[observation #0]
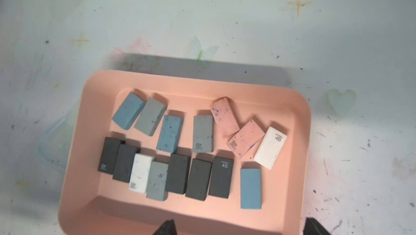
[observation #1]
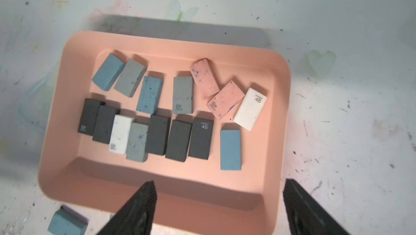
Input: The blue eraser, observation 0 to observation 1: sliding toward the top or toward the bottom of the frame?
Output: toward the top
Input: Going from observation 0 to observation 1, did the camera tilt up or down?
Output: down
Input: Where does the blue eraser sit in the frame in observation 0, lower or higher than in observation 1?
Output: lower
